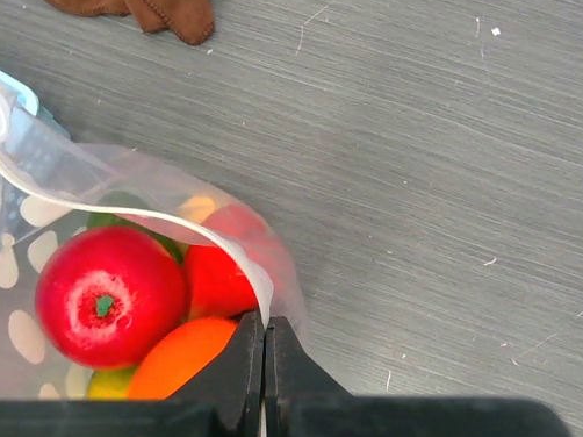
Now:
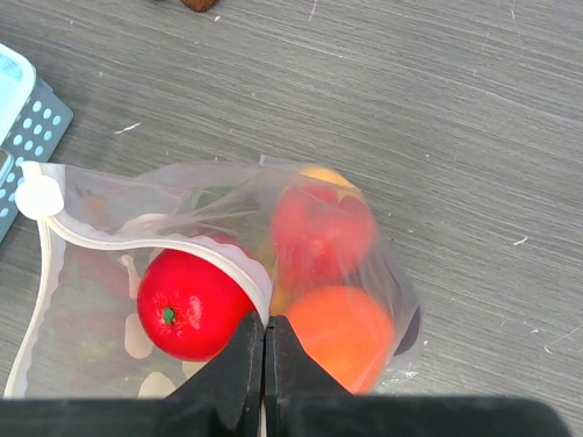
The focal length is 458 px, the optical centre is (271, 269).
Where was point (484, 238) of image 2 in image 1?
[457, 259]
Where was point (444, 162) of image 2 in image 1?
[420, 188]
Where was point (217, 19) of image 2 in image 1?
[210, 52]
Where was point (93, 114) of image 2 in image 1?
[90, 139]
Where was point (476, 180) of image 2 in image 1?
[450, 205]
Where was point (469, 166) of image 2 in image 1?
[443, 192]
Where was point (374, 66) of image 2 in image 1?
[356, 99]
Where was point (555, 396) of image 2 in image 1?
hidden
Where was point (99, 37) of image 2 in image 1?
[97, 67]
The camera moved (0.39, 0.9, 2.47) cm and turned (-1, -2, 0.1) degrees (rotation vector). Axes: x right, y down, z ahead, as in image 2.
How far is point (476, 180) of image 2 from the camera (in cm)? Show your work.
Match in image 1: (450, 205)
Lens distortion: small
Corrected for the turn = (450, 205) rotated by (1, 2, -0.1) degrees = (469, 196)
Disparity in y = 196 − 180 = 16 px
Pixels from centre = 196 − 269 = -73 px
Depth = (focal length × move down − pixels from centre × move ahead) / disparity = (458 × 0.9 − (-73) × 2.47) / 16 = (412.2 − (-180.31)) / 16 = 592.51 / 16 = 37.0 cm
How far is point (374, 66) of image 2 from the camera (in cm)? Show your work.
Match in image 1: (356, 99)
Lens distortion: small
Corrected for the turn = (356, 99) rotated by (1, 2, -0.1) degrees = (373, 88)
Disparity in y = 88 − 66 = 22 px
Pixels from centre = 88 − 269 = -181 px
Depth = (focal length × move down − pixels from centre × move ahead) / disparity = (458 × 0.9 − (-181) × 2.47) / 22 = (412.2 − (-447.07)) / 22 = 859.27 / 22 = 39.1 cm
